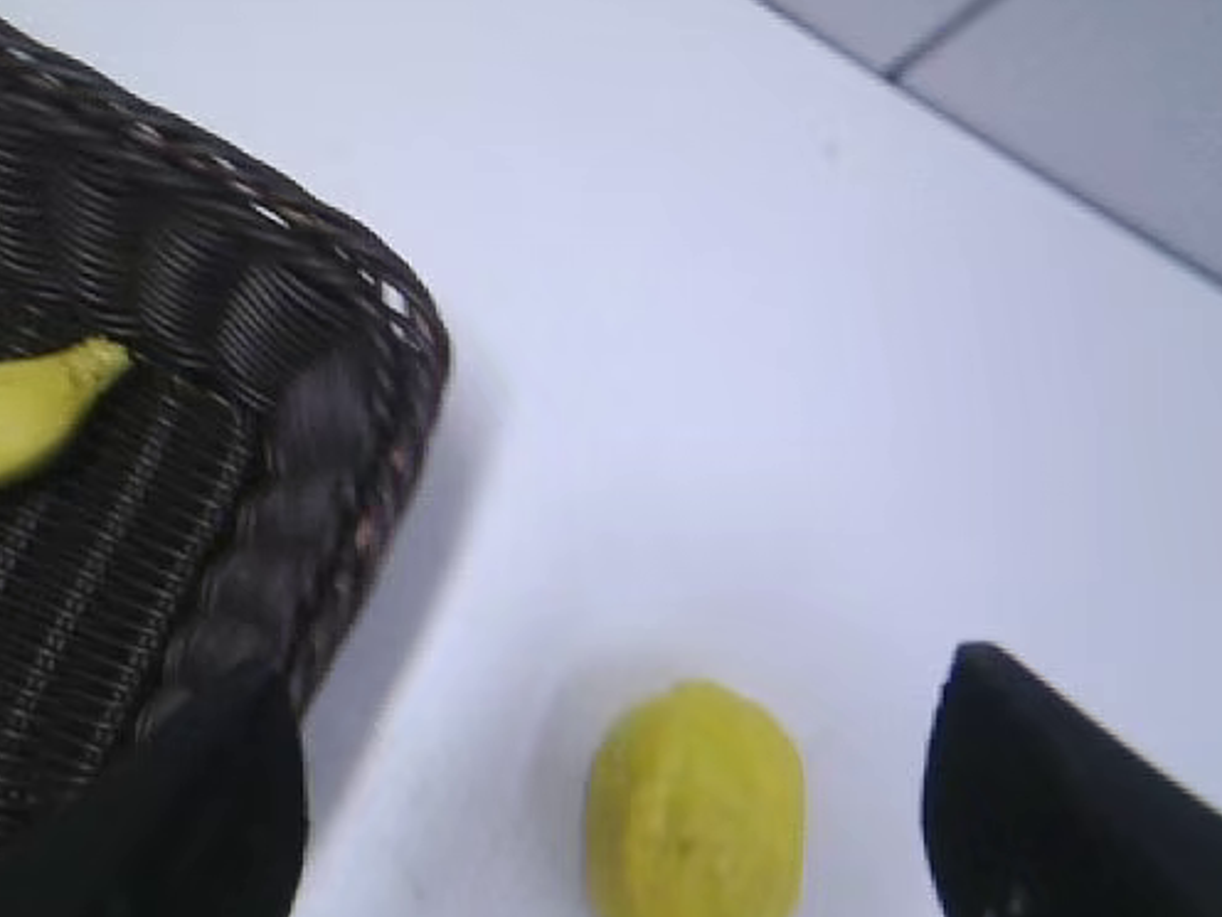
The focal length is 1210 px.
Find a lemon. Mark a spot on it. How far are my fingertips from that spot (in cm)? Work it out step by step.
Where the fingertips would meet: at (624, 753), depth ~ 12.1 cm
Lemon: at (698, 785), depth ~ 30.5 cm
Ahead = object depth - fingertip depth = 30.5 - 12.1 = 18.4 cm
Right of the fingertips ~ 1.7 cm
Down from the fingertips ~ 4.6 cm
Total distance = sqrt(ahead**2 + right**2 + down**2) = sqrt(18.4**2 + 1.7**2 + 4.6**2) = 19.0 cm
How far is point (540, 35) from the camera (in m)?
0.361
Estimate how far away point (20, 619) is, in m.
0.328
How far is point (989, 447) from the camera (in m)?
0.371
